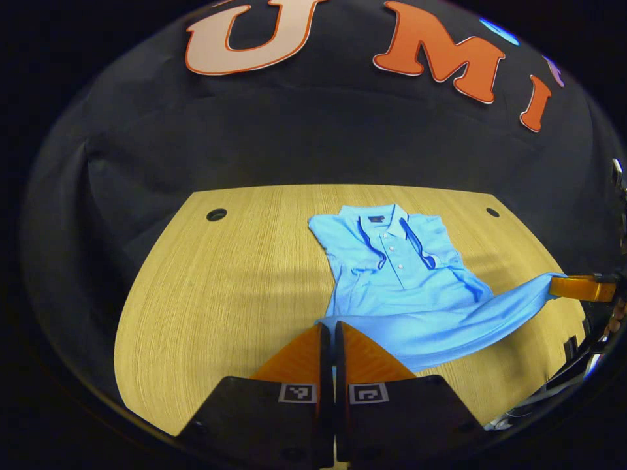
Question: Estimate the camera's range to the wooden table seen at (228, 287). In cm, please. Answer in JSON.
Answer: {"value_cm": 31.5}

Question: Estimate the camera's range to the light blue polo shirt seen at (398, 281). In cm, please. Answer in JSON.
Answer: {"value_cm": 32.0}

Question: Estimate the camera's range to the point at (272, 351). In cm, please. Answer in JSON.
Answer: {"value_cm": 23.1}

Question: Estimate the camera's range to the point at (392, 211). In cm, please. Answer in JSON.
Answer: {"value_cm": 49.0}

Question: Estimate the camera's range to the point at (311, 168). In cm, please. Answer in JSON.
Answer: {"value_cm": 54.4}

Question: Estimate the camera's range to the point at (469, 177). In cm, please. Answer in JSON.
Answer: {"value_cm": 55.9}

